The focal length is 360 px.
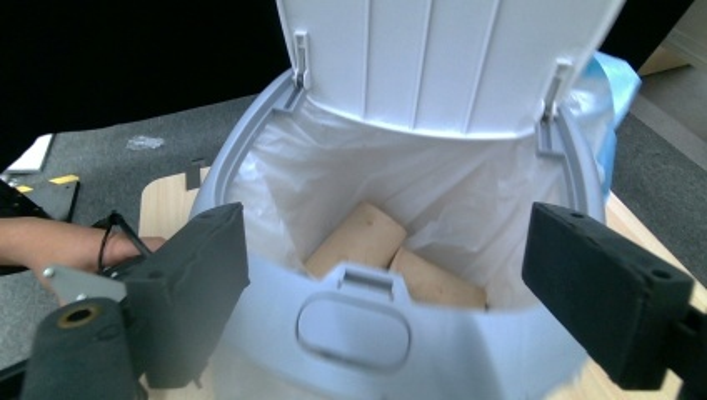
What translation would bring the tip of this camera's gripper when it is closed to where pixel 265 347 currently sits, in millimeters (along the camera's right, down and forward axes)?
(-41, 46, 20)

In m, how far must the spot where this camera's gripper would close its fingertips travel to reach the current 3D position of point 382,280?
0.041

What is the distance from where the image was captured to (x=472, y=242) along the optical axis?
30.8 cm

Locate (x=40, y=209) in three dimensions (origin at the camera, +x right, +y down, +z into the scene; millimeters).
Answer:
(-1141, 31, 1316)

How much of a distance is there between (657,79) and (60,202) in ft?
8.396

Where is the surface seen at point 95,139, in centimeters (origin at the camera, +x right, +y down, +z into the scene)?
(-110.5, -26.6, 154.8)

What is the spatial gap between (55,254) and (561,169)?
40.2 cm

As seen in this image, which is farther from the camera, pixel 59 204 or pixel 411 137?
pixel 59 204

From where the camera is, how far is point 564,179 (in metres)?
0.183

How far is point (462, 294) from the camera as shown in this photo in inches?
12.65

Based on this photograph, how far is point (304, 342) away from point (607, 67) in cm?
21.8

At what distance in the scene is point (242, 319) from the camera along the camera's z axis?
0.137 m

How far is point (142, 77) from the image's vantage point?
127.7 centimetres

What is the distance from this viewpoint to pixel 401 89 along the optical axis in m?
0.222

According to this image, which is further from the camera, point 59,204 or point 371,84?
point 59,204

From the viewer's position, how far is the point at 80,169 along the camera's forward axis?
145.0 centimetres

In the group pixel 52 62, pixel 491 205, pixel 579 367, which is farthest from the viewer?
pixel 52 62

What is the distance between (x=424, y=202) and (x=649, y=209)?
1309mm

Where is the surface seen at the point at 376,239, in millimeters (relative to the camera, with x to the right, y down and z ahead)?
(21, 34, 322)

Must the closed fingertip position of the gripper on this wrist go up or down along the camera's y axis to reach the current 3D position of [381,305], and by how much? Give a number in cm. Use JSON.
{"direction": "down", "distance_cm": 3.1}

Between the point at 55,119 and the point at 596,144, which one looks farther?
the point at 55,119

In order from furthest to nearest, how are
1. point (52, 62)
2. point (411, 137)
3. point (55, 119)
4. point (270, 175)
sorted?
point (55, 119) > point (52, 62) > point (411, 137) > point (270, 175)

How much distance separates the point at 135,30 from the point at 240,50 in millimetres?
329

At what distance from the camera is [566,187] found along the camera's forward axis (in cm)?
17.9

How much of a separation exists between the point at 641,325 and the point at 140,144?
175.0 cm

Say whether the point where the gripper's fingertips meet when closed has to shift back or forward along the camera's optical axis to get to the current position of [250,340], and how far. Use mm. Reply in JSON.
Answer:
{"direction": "forward", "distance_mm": 22}

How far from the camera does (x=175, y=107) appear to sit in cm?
143.4
